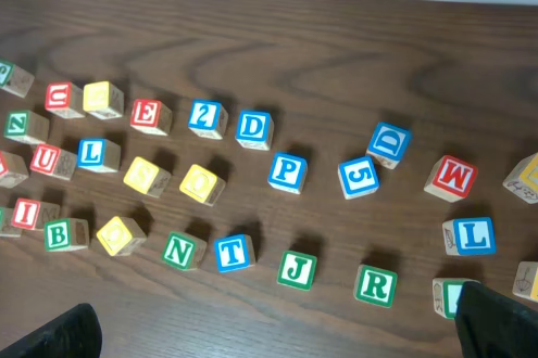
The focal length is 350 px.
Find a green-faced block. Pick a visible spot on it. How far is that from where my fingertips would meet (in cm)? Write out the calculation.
Where the fingertips would meet: pixel (265, 322), depth ≈ 9.5 cm
Green-faced block: pixel (297, 269), depth ≈ 31.2 cm
Forward = object depth - fingertip depth = 31.2 - 9.5 = 21.7 cm
Right of the fingertips ≈ 2.8 cm
Down from the fingertips ≈ 3.3 cm
Distance = √(forward² + right² + down²) = √(21.7² + 2.8² + 3.3²) = 22.1 cm
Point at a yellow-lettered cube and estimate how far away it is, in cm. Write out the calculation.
Pixel: (202, 184)
Opposite edges: (194, 199), (210, 172)
Size in the image = √((210 - 194)² + (199 - 172)²) = 31 px
Physical size ≈ 3.1 cm
Distance = focal length · physical size / size in the image = 350 · 3.1 / 31 = 35.0 cm
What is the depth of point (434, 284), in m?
0.31
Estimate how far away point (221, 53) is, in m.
0.40
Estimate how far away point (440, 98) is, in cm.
34.4
